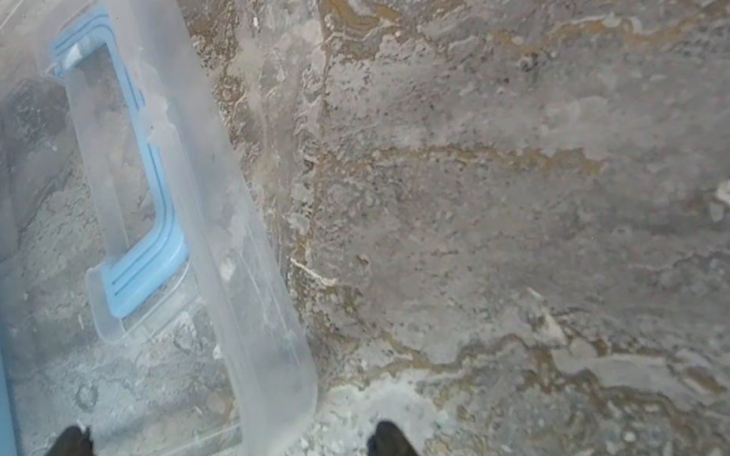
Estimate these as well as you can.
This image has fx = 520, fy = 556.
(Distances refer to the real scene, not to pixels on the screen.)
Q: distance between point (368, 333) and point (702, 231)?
approx 8.1cm
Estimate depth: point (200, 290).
I'd say 18.8cm.
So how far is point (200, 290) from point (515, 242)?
Roughly 10.6cm in a straight line.
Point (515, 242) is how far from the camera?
Close to 15.1cm.
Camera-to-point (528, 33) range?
About 15.1cm from the camera.
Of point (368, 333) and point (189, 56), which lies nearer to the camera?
I'd say point (368, 333).
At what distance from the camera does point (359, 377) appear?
It's about 16.6cm away.
